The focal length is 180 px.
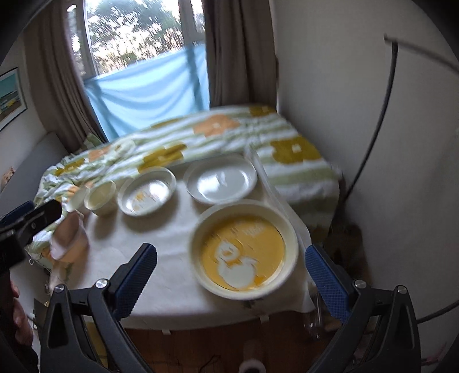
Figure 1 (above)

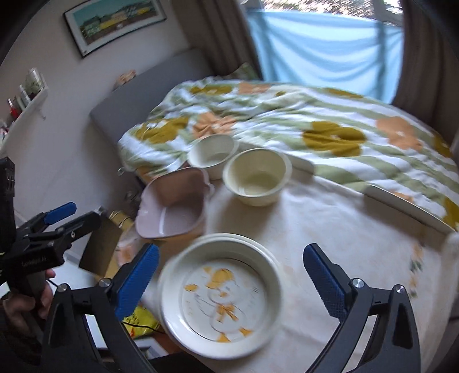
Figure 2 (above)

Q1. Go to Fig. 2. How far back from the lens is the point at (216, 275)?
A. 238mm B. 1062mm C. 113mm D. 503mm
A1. A. 238mm

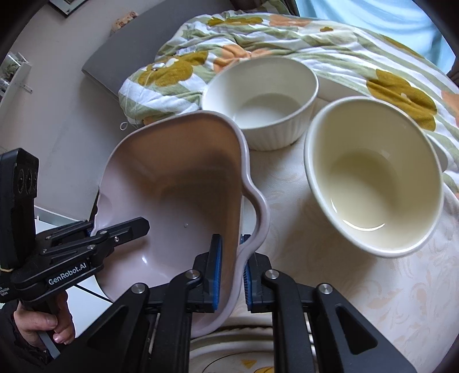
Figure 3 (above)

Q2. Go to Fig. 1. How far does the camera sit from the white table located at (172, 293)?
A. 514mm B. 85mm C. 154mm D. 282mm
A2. D. 282mm

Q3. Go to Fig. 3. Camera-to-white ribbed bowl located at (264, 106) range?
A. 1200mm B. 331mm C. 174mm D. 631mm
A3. C. 174mm

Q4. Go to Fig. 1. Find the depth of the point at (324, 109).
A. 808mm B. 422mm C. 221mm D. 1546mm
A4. A. 808mm

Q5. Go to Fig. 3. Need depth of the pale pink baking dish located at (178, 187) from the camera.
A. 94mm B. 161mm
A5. B. 161mm

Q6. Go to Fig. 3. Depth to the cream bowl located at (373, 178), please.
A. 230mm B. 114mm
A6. B. 114mm

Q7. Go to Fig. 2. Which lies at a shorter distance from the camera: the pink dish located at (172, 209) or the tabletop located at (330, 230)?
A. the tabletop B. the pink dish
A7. A. the tabletop

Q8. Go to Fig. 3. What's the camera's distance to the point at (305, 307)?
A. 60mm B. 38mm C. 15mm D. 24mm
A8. A. 60mm

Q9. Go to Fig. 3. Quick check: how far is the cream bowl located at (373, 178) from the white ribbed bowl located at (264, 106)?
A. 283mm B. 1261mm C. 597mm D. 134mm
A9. D. 134mm

